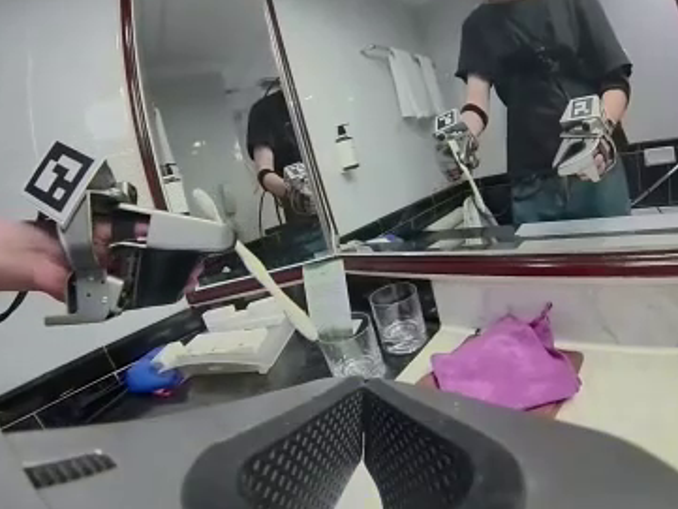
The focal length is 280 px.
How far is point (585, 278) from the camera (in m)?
0.28
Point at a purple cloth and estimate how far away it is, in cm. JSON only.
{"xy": [511, 365], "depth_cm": 29.6}
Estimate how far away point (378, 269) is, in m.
0.51
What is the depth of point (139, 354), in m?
0.53
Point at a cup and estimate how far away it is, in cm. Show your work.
Location: (354, 355)
Edge pixels: (325, 358), (376, 341)
Size in the image = √((376 − 325)² + (358 − 341)²) = 54 px
Physical size ≈ 7.2 cm
Distance = focal length × physical size ÷ size in the image = 280 × 7.2 ÷ 54 = 37.3 cm
